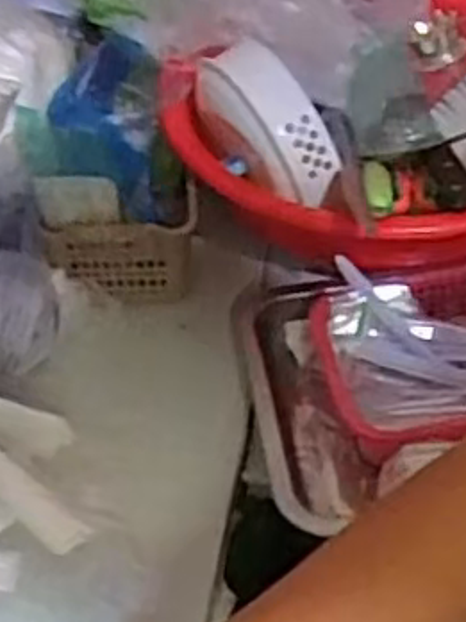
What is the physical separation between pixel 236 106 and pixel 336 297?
0.502 ft

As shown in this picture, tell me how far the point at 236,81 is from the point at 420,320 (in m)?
0.213

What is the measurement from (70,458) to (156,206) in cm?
27.5

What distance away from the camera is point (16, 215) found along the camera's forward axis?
74.1cm

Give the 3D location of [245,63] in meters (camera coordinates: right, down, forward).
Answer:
(0.009, -0.178, 0.722)

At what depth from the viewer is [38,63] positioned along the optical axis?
81.0cm

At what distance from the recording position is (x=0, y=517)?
627 millimetres

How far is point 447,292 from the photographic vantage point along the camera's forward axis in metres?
0.733

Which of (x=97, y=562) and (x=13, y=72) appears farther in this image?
(x=13, y=72)

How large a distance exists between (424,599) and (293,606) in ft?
0.175

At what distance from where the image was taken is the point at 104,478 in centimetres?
67.5

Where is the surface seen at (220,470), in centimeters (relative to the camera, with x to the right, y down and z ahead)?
(-0.8, 10.7, 70.9)

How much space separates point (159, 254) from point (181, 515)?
0.191m

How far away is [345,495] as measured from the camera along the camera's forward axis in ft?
2.182

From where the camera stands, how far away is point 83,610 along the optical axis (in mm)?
608

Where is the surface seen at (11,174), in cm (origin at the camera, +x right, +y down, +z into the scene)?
(-15.6, -9.6, 71.4)

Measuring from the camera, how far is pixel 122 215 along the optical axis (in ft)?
2.335

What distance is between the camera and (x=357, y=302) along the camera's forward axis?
0.704 metres

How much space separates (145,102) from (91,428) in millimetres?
229
